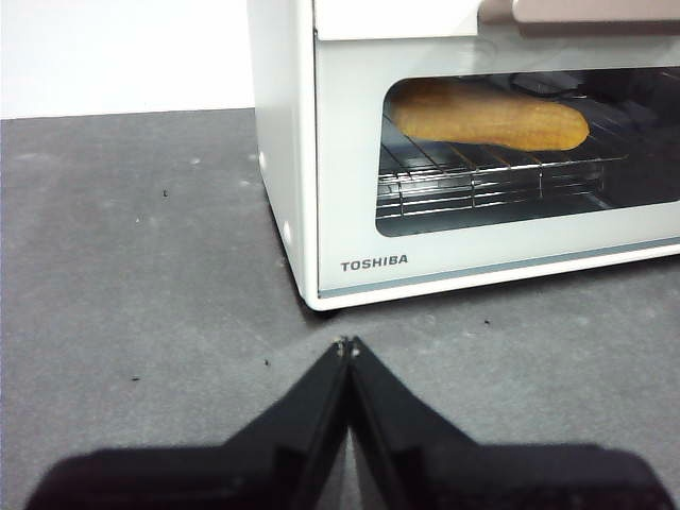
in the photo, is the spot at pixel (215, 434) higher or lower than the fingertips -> lower
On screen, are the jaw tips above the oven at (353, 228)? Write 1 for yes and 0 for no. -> 0
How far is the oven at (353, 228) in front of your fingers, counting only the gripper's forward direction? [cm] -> approx. 15 cm
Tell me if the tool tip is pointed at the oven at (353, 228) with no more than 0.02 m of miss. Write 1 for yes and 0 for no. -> 1
